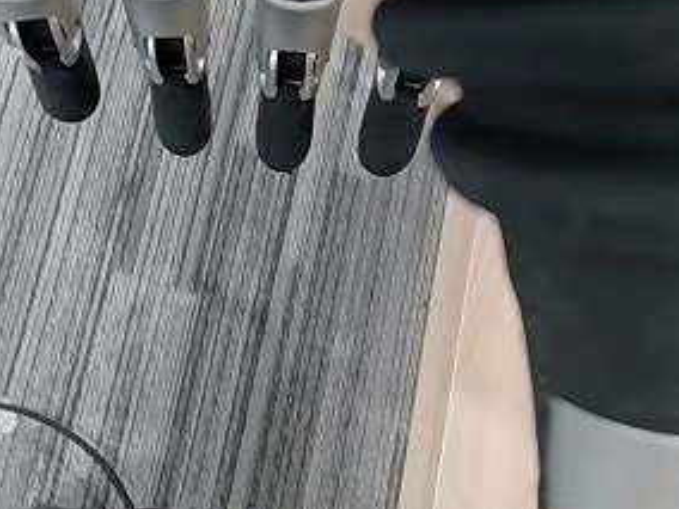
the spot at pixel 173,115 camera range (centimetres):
18
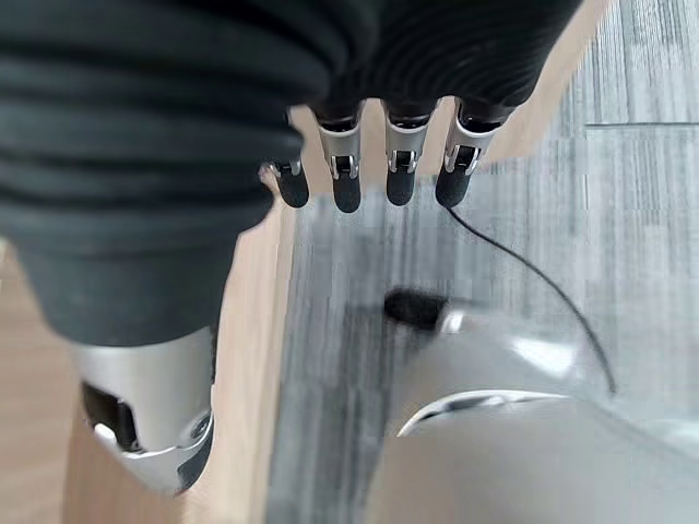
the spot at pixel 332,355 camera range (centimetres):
57
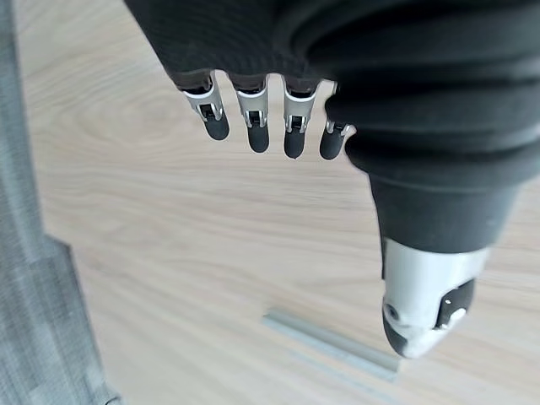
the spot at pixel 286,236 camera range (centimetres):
31
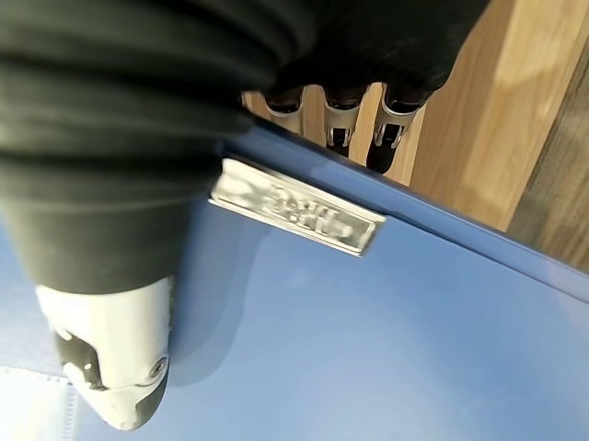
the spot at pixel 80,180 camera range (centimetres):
5
